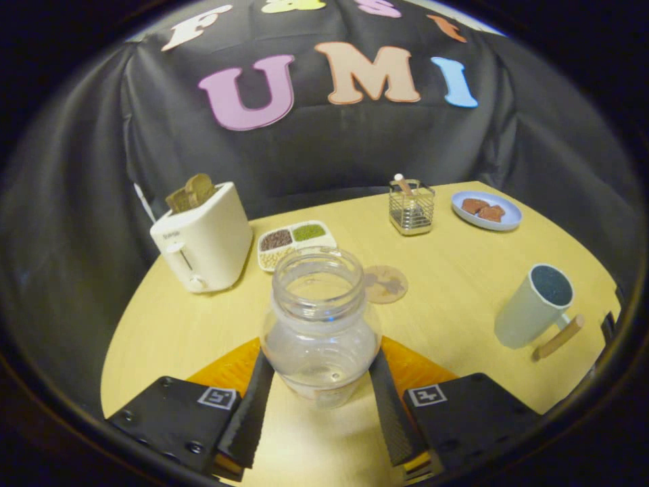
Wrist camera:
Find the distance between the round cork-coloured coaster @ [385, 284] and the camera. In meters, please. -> I'd estimate 0.316 meters.
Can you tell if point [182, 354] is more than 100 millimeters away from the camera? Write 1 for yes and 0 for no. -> 1
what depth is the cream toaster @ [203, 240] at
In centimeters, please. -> The camera is 29.7 centimeters from the cream toaster @ [203, 240].
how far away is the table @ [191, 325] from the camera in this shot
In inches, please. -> Depth: 11.3 inches.
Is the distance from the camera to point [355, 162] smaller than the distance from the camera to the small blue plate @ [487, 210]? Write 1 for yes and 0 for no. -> 0
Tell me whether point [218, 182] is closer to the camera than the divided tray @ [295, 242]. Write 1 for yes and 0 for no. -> 0
